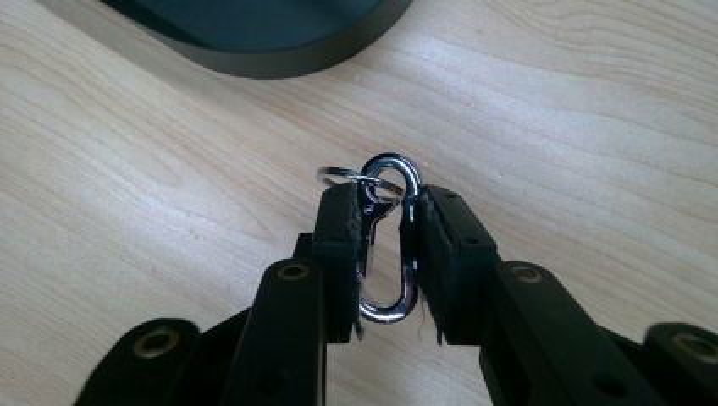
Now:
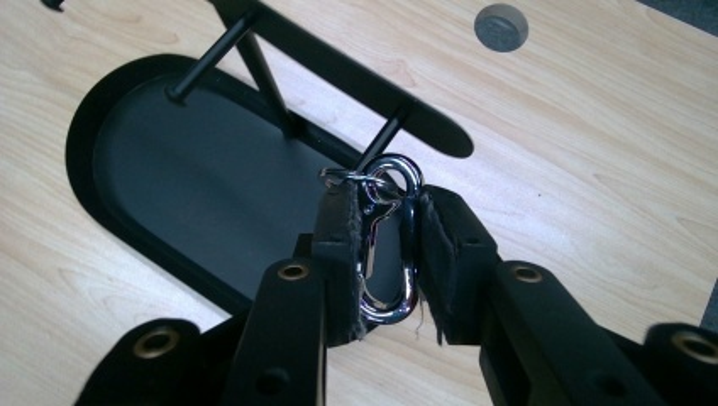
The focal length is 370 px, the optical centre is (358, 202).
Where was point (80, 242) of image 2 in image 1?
out of view
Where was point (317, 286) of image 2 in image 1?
on the gripper
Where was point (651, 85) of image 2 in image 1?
out of view
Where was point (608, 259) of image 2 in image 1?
out of view
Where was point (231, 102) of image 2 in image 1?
out of view
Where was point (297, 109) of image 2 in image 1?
out of view
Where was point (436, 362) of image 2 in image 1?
[480, 119]
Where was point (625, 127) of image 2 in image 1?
out of view
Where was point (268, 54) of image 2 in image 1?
out of view
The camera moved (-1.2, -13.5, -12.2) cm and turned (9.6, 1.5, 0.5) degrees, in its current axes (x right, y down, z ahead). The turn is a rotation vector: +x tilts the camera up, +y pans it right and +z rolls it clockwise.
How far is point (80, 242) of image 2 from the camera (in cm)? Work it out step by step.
Same point in image 1: out of view, so can't triangulate
Depth by eye ≈ 30.6 cm
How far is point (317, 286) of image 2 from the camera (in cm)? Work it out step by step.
Same point in image 1: it moves with the camera, so can't triangulate
Depth by eye ≈ 6.9 cm
